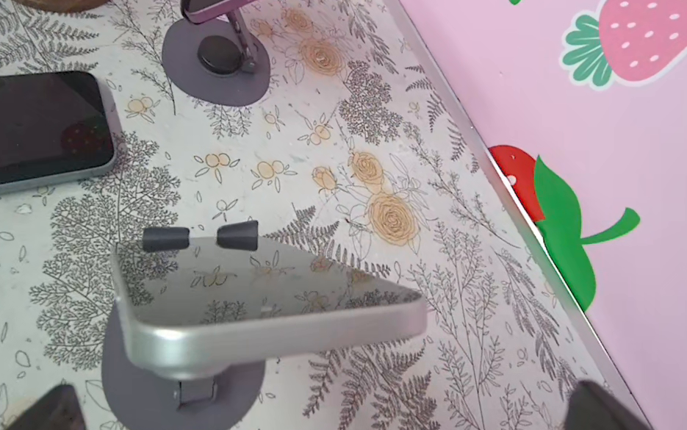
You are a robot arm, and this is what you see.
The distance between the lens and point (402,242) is 14.3 inches.
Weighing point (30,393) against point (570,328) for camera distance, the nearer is point (30,393).
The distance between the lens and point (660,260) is 14.9 inches.
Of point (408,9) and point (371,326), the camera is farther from point (408,9).
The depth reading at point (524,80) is 17.1 inches.
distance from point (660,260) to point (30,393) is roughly 15.9 inches
